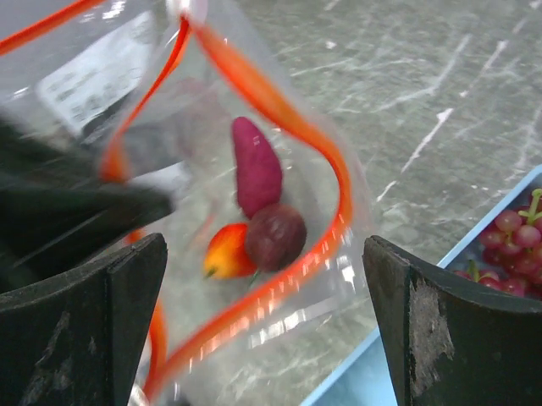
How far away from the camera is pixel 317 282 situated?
1.141ft

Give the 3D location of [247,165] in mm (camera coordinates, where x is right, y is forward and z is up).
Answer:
(-29, 325, 34)

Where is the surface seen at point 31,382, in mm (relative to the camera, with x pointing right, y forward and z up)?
(-51, 68, -38)

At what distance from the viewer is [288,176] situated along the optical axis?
396mm

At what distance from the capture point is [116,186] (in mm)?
170

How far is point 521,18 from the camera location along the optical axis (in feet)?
1.329

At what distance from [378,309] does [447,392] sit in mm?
47

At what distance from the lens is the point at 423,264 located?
105 millimetres

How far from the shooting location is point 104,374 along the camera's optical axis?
0.313ft

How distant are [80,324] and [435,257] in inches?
12.84

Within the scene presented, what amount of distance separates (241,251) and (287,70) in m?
0.259

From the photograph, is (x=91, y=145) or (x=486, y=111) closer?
(x=91, y=145)

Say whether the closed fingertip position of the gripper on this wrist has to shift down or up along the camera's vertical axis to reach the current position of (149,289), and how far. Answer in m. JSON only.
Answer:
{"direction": "down", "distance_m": 0.018}

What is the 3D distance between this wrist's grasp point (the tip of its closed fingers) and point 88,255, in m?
0.103

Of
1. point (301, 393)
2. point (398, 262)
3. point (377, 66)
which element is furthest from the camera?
point (377, 66)

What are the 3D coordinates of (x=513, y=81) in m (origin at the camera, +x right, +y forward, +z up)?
(0.272, 0.379, 0.137)

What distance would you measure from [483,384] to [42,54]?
385 millimetres

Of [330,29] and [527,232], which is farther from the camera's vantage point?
[330,29]

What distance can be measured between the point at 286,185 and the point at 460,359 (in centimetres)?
32.4

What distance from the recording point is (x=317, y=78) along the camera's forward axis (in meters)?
0.435

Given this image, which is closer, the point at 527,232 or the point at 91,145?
the point at 527,232

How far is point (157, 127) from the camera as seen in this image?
46.0 cm

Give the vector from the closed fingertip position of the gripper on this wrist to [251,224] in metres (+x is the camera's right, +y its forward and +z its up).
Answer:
(-0.021, 0.167, -0.006)

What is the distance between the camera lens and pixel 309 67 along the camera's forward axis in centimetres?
44.3

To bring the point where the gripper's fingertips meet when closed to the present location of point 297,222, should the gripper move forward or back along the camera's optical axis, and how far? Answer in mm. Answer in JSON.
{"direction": "forward", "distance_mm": 161}

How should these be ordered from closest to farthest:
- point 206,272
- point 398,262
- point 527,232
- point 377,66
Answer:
point 398,262 < point 527,232 < point 206,272 < point 377,66

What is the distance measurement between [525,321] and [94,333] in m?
0.099
